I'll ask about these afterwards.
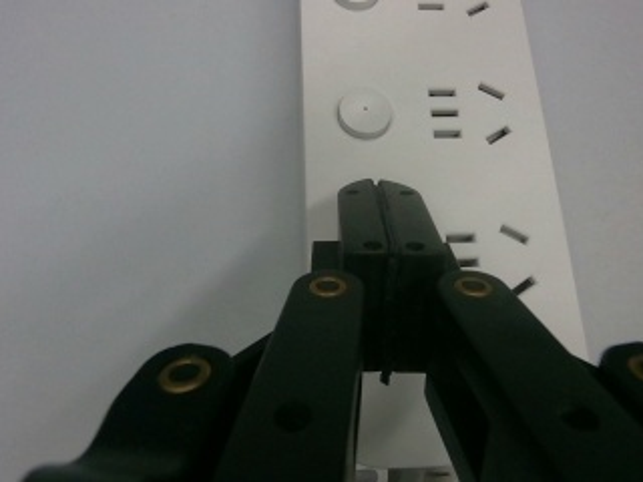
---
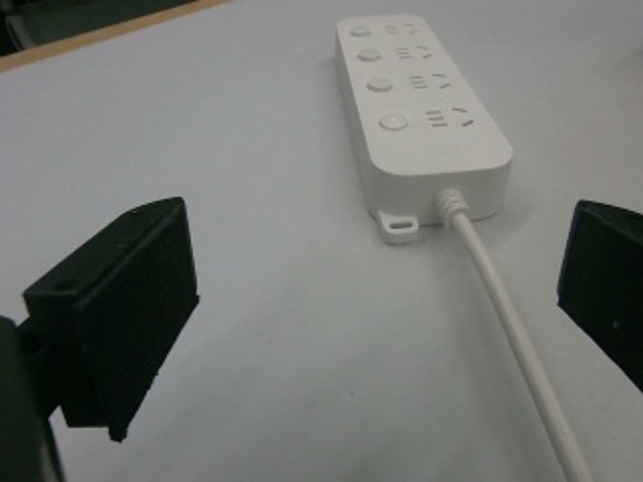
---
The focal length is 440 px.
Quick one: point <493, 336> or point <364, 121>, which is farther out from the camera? Point <364, 121>
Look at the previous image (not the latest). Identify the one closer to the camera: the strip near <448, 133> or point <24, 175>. The strip near <448, 133>
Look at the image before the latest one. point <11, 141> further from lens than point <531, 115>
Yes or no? Yes
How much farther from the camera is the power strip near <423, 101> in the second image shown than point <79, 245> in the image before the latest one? 97 millimeters
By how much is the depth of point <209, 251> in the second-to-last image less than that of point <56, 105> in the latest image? 192 millimeters
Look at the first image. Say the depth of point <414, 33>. 125 millimeters
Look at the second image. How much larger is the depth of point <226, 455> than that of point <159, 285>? 58 millimeters
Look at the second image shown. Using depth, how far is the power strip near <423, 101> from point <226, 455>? 194 millimeters
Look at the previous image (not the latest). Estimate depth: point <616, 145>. 151 millimeters
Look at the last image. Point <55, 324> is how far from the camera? 66 millimeters
